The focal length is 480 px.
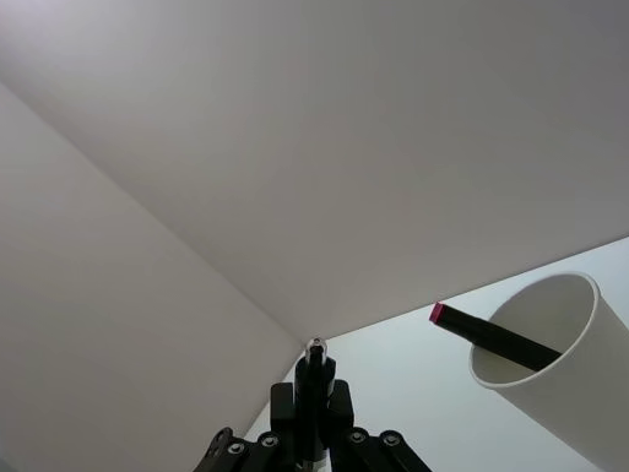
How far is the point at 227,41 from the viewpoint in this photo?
55.3cm

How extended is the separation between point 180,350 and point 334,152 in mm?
478

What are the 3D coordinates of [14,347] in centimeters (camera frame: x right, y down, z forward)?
(-46.3, 17.2, 71.8)

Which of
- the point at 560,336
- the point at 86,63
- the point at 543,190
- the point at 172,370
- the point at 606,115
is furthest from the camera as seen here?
the point at 172,370

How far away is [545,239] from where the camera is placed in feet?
1.733

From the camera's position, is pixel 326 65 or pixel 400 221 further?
pixel 400 221

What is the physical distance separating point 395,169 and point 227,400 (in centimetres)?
54.3

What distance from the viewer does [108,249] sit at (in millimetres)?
842

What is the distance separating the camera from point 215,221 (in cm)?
83.6

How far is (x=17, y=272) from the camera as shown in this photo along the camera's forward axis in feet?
2.475

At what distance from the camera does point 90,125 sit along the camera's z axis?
0.822 m

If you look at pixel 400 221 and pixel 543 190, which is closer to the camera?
pixel 543 190

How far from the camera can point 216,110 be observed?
64.2 centimetres

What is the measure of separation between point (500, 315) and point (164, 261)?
2.271 ft

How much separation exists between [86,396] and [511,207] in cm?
68.2

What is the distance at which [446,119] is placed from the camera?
0.488m

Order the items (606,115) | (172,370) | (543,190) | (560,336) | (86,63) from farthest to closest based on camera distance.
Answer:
(172,370) > (86,63) > (543,190) > (606,115) > (560,336)

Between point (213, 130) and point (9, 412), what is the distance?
0.516 metres

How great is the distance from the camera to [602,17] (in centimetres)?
36.2

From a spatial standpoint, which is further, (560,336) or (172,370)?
(172,370)

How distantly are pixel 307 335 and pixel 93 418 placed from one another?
16.35 inches

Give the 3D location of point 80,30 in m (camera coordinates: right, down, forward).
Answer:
(-0.324, -0.286, 0.663)

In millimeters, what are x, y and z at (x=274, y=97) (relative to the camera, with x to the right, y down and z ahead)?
(-48, -165, 580)
